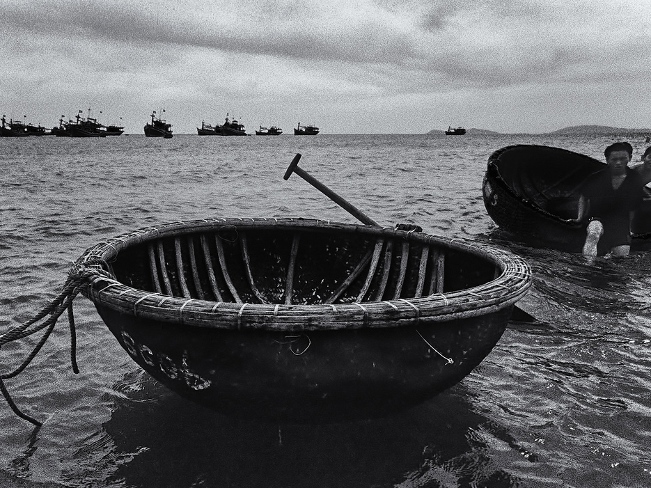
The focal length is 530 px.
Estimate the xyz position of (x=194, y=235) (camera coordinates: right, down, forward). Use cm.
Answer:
(-131, -8, 513)

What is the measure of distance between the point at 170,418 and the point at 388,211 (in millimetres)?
11865

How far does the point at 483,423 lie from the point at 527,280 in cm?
114

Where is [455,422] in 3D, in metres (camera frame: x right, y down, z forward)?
(0.93, 1.34, 4.05)

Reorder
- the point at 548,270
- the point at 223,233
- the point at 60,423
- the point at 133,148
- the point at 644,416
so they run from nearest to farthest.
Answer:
the point at 60,423
the point at 644,416
the point at 223,233
the point at 548,270
the point at 133,148

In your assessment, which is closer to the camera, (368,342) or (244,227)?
(368,342)

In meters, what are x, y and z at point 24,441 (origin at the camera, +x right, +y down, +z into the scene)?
(-2.12, 1.39, 3.34)

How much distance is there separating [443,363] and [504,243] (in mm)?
8433

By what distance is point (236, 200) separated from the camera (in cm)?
1687

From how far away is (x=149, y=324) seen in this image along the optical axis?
9.65 feet

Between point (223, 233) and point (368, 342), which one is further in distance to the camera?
point (223, 233)

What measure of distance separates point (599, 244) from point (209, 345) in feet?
27.7

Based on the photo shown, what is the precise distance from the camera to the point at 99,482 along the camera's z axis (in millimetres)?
3008

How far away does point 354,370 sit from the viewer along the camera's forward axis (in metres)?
3.02

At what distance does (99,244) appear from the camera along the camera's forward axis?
3921 millimetres

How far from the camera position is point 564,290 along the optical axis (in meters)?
7.87

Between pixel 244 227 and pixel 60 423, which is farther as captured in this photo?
pixel 244 227

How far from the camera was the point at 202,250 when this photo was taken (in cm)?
518

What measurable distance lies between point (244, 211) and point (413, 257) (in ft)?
31.4

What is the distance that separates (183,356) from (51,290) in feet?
15.0

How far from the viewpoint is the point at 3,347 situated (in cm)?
480

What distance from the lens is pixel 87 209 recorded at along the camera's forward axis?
14.3 metres

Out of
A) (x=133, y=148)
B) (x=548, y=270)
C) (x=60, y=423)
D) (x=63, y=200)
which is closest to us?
(x=60, y=423)
